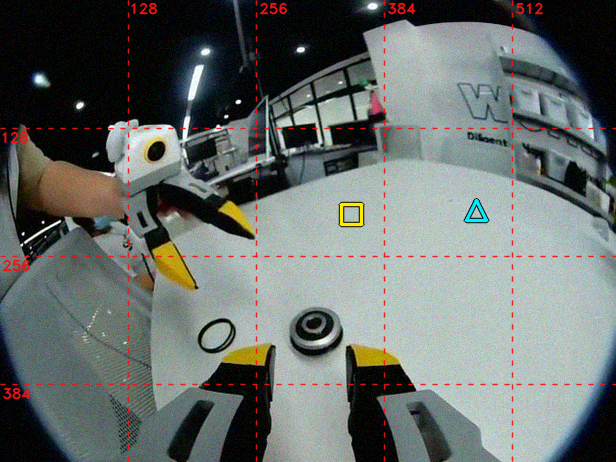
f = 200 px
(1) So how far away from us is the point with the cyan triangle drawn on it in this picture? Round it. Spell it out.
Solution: thirty-two centimetres
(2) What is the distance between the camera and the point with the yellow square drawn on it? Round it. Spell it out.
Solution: thirty-nine centimetres
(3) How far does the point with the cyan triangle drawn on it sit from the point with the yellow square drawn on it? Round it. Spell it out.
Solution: twenty-eight centimetres
